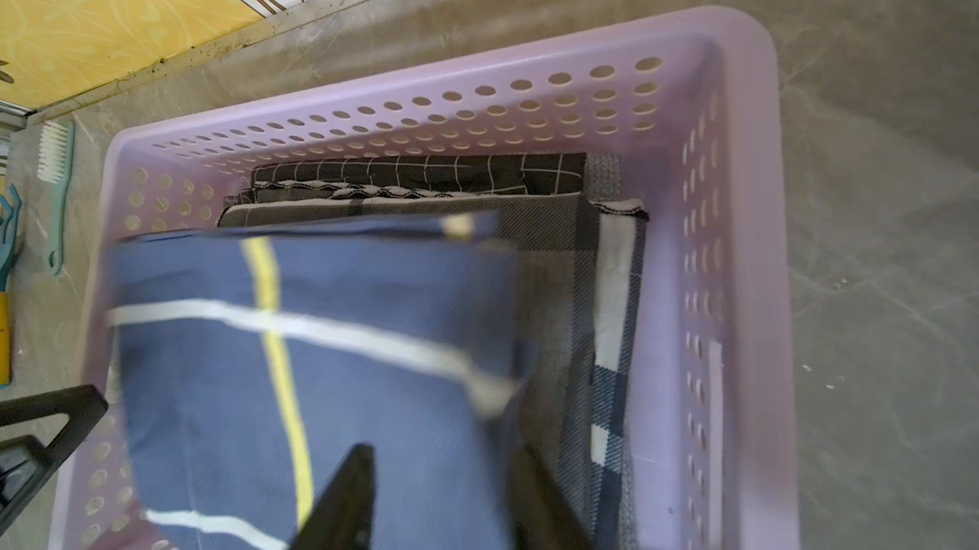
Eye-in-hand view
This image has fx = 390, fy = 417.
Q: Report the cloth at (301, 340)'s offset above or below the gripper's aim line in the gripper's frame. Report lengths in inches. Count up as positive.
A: -0.8
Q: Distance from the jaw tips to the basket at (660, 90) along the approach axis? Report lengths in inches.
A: 3.7
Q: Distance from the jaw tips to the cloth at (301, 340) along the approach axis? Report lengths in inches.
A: 2.7
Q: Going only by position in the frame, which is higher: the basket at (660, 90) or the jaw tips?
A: the basket at (660, 90)
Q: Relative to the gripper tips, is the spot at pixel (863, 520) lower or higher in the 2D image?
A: lower
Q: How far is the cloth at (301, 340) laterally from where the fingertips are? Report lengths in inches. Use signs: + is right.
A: -2.2
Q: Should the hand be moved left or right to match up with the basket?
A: right
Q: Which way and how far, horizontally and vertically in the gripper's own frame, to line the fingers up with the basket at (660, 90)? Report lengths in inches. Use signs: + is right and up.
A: 3.3, 2.8
